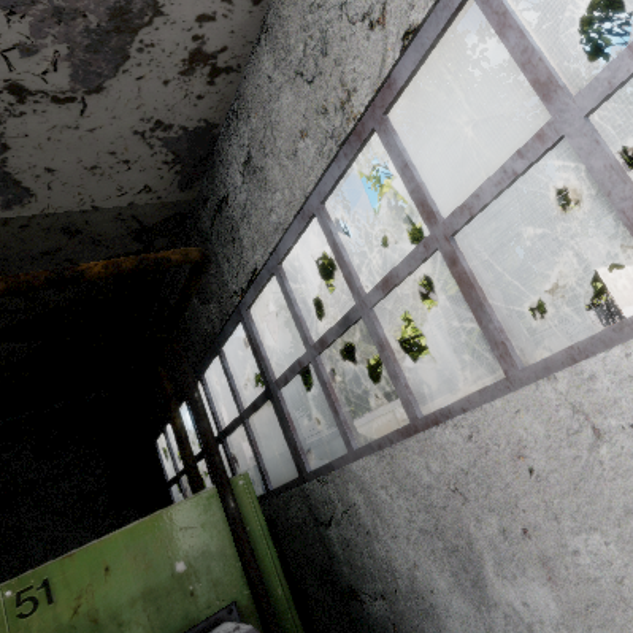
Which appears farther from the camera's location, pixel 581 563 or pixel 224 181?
pixel 224 181

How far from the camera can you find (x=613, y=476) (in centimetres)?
292

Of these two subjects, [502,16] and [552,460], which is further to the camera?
[552,460]

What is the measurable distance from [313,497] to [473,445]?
317 centimetres

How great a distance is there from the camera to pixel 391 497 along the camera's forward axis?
16.7 feet

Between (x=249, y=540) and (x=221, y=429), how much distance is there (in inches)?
166

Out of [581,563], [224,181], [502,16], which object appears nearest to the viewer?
[502,16]

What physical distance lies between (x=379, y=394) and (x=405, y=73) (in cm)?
2366

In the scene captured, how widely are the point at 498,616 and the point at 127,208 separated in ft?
21.2

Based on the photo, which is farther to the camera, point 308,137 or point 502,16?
point 308,137

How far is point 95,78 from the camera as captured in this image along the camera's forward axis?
16.7 ft

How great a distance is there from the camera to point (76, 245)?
7828 millimetres

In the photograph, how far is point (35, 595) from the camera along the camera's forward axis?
457 centimetres

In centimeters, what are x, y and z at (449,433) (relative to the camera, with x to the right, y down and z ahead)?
(109, 92, 411)

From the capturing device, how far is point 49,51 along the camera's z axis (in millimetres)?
4659

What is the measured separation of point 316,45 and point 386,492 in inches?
168

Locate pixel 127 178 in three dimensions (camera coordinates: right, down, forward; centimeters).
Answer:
(-237, -181, 676)

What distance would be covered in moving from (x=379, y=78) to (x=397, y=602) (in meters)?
5.00

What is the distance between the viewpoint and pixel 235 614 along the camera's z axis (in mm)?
4948

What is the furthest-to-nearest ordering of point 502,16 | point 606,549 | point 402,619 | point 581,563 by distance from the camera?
point 402,619 → point 581,563 → point 606,549 → point 502,16

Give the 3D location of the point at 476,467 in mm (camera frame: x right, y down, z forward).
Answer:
(1248, 1137, 3931)

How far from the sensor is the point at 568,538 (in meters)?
3.34

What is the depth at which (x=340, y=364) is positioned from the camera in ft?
77.8
